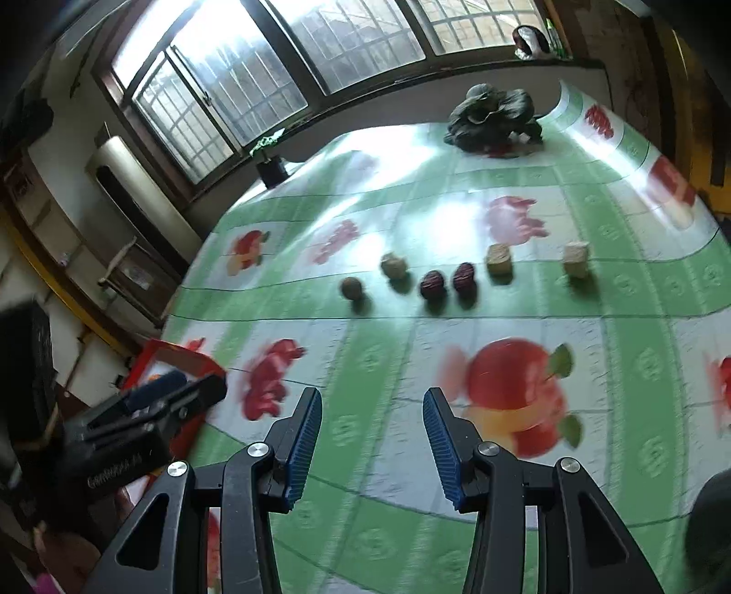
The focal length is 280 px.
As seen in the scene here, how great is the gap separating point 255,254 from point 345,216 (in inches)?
6.45

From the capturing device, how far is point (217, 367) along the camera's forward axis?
281mm

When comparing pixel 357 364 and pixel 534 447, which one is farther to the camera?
pixel 357 364

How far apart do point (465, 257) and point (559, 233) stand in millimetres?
98

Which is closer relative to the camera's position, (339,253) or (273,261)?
(339,253)

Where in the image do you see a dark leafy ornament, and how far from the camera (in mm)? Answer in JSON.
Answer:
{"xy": [494, 119], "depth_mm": 323}

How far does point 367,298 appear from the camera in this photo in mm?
262

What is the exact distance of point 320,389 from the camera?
0.221m

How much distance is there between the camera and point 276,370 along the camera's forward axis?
25.6 cm

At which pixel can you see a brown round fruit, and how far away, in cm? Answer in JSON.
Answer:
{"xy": [352, 288], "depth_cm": 25.5}

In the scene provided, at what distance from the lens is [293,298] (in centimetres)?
31.9

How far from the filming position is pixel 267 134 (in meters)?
1.332

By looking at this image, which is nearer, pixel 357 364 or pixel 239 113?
pixel 357 364

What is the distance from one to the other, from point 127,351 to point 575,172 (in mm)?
2425

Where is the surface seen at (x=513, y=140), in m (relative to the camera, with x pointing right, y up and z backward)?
(0.249, 0.315, -0.357)

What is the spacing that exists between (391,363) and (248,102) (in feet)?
6.130

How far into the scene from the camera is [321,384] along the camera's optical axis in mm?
223

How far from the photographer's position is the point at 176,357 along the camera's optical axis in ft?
1.194

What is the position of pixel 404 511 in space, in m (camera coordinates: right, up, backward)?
(0.021, -0.108, -0.137)
